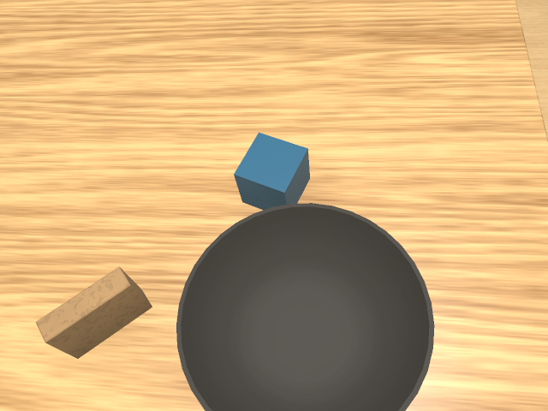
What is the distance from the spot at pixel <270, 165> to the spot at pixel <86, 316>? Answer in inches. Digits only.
7
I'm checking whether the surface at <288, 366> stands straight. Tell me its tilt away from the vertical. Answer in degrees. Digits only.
90
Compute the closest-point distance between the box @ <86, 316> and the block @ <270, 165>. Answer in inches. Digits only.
4
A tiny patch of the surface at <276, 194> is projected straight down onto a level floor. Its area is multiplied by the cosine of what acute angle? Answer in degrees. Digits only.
89
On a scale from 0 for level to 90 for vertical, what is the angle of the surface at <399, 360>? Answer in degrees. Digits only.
53
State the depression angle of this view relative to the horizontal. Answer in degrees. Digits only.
60
